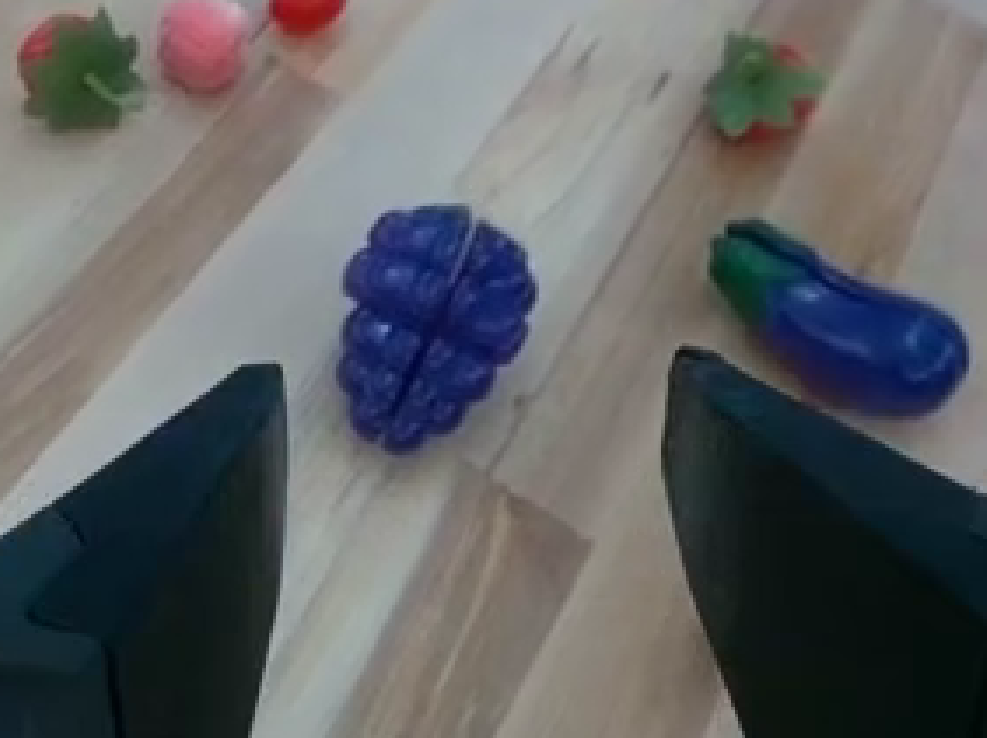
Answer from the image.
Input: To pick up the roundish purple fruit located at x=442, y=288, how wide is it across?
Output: Maybe 4.4 cm.
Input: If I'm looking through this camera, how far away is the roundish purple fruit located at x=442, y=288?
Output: 28.3 cm or so.
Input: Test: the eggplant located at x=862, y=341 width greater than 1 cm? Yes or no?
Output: yes
